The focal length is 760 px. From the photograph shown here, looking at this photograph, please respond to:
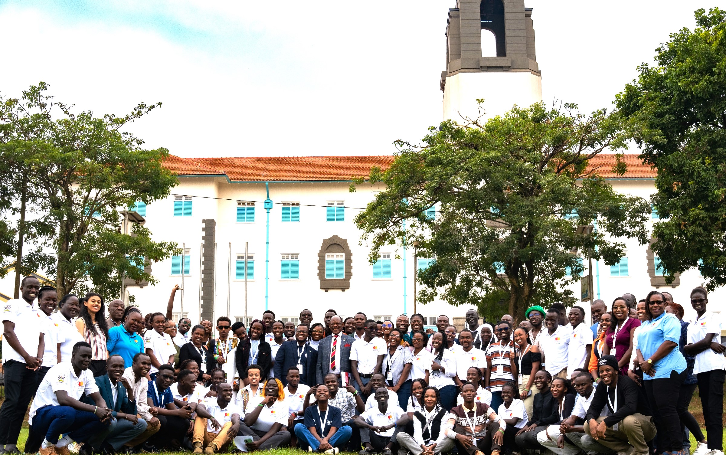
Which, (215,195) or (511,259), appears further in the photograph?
(215,195)

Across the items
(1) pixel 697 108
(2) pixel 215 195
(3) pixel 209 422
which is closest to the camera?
(3) pixel 209 422

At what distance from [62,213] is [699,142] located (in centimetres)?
2036

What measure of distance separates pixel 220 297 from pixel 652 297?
33.8m

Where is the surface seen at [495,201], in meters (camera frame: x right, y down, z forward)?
(4.37, -0.87, 25.03)

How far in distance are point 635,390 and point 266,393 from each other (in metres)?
5.45

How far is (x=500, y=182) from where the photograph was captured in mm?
24219

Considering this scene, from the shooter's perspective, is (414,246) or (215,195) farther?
(215,195)

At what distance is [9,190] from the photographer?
25391 mm

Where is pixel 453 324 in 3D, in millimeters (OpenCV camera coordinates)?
(4937, 5249, 41375)

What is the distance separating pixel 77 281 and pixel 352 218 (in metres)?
18.7

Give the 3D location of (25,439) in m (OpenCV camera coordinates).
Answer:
(-5.89, 3.70, 13.29)

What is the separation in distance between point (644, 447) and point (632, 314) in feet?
7.15

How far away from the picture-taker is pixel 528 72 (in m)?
43.9

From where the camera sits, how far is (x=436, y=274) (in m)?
25.9

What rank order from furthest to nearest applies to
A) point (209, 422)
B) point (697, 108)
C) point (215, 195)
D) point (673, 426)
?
point (215, 195), point (697, 108), point (209, 422), point (673, 426)

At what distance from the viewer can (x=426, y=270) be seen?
26.0m

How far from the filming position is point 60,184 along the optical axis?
25797 millimetres

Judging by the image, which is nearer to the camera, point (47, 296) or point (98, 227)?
point (47, 296)

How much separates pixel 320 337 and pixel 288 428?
80.1 inches

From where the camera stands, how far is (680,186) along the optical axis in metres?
23.9

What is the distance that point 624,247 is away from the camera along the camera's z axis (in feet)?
86.6

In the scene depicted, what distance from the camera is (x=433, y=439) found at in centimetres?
1128
